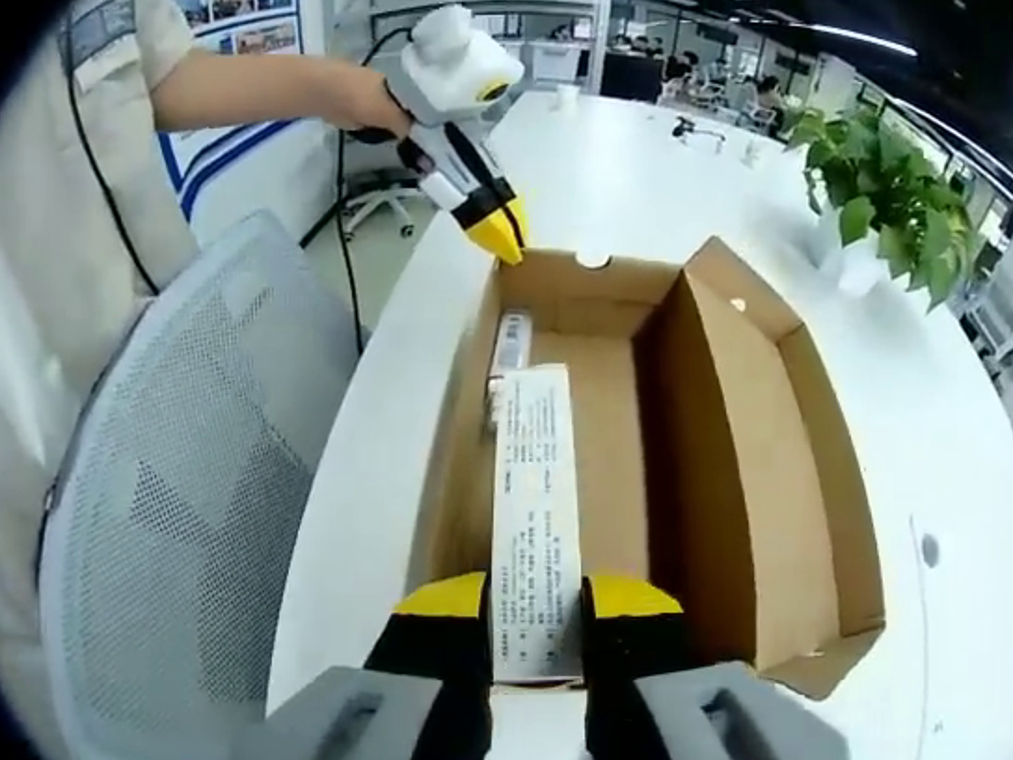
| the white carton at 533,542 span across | 2.5 centimeters. |
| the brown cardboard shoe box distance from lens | 20.7 centimeters. |
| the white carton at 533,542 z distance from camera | 11.0 centimeters. |
